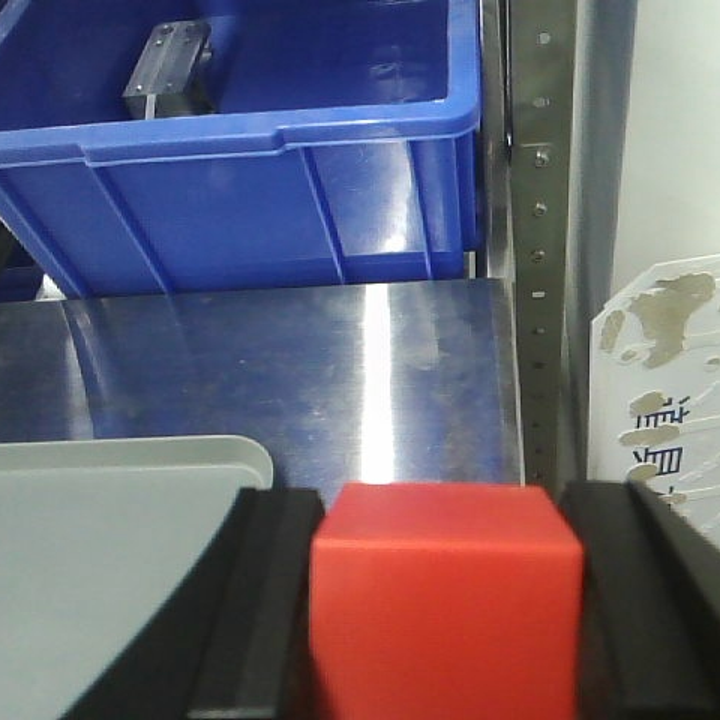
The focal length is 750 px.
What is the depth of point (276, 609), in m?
0.086
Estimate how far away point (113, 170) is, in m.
0.480
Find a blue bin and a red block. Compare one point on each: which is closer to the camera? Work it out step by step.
Blue bin: at (327, 173), depth ≈ 48.4 cm
Red block: at (444, 585), depth ≈ 9.0 cm
Compare the depths: 9.0 < 48.4
Closer to the camera: red block
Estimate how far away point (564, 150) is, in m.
0.631
